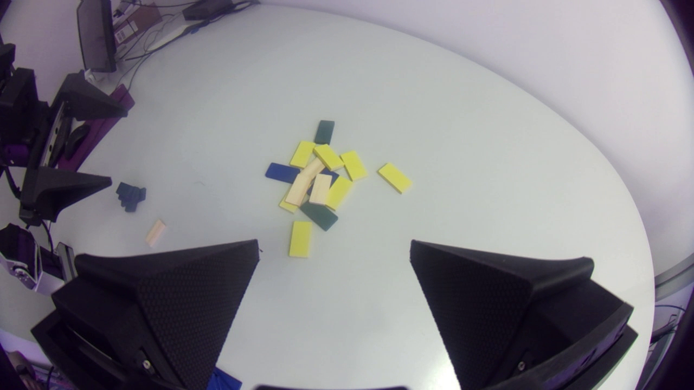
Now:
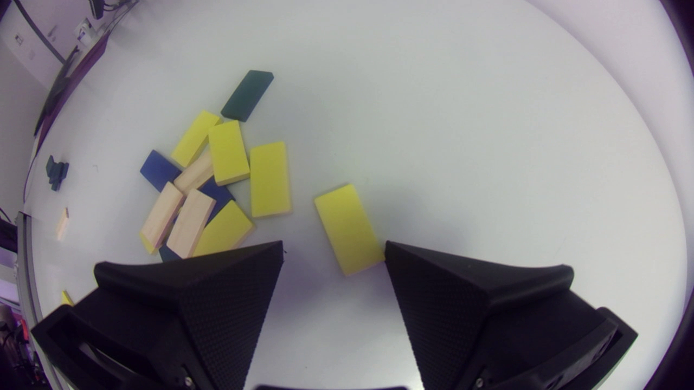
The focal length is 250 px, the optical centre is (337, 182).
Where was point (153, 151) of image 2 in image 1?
[272, 163]
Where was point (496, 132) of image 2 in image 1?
[439, 135]
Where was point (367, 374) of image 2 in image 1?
[418, 232]
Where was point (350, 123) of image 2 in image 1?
[379, 141]
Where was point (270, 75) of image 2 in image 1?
[333, 122]
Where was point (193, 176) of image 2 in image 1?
[312, 169]
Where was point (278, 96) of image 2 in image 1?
[342, 132]
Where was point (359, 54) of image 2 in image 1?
[372, 110]
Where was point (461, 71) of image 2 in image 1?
[419, 112]
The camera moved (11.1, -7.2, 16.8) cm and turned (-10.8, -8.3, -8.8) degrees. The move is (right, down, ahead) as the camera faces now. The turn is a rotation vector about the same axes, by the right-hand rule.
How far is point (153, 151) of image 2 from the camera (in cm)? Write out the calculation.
In image 1: (272, 163)
Lens distortion: too large to triangulate
Depth ≈ 15.0 cm
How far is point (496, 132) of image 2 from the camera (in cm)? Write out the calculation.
In image 1: (439, 135)
Lens distortion: too large to triangulate
Depth ≈ 13.2 cm
